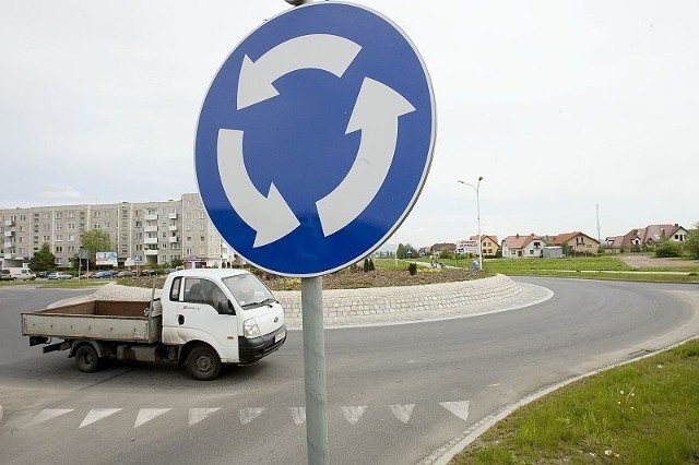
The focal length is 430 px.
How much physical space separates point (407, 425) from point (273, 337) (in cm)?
367

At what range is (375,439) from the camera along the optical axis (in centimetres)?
527

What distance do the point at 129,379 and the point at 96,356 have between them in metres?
1.08

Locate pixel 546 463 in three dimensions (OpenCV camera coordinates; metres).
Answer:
(1.88, 2.21, 4.12)

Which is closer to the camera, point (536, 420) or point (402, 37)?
point (402, 37)

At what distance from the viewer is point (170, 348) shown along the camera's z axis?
8414mm

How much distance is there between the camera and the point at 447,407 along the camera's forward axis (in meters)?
6.31

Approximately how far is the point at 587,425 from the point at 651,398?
136 centimetres

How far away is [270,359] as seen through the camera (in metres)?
9.57

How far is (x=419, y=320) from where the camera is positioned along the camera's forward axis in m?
15.1

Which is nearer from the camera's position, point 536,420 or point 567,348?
point 536,420

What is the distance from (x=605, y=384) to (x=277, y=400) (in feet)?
16.0

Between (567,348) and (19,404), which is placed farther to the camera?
(567,348)

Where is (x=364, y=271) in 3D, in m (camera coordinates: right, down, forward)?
(0.87, 2.30, 25.64)

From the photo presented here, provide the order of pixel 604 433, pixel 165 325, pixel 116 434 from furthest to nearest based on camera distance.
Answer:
pixel 165 325 > pixel 116 434 > pixel 604 433

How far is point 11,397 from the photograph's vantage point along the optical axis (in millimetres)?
7238

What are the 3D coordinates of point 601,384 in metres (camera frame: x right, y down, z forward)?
(3.66, 2.21, 6.28)

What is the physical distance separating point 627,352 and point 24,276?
8673 cm

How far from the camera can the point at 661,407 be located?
5152mm

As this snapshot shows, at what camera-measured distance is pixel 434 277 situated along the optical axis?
22.6 m

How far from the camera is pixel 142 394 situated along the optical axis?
23.6 ft

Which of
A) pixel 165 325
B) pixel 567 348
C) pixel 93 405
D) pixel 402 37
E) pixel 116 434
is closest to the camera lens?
pixel 402 37

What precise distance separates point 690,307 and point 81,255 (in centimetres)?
5251
